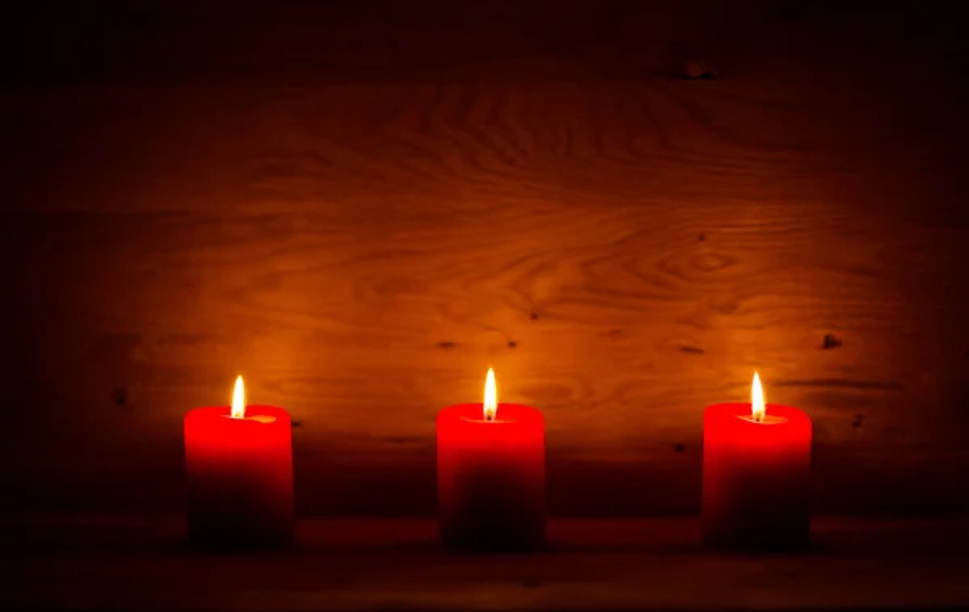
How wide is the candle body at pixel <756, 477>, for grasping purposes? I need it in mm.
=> 59
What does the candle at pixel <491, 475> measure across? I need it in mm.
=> 58
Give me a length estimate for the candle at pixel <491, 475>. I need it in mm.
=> 98
